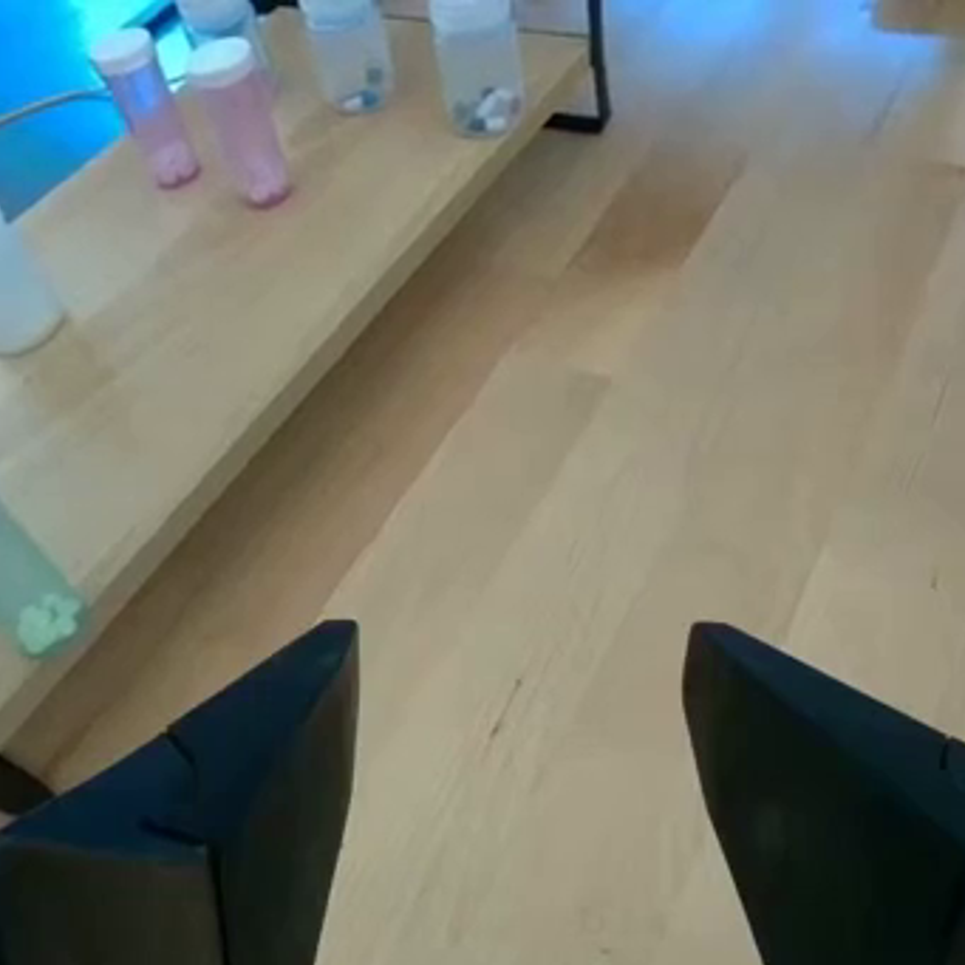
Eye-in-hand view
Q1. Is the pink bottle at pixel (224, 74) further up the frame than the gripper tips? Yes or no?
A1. Yes

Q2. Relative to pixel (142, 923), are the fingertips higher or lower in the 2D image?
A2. Higher

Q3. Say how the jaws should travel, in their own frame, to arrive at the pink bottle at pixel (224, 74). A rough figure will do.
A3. Left 0.09 meters; up 0.10 meters; forward 0.28 meters

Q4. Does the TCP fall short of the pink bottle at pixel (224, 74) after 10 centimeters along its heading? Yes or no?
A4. Yes

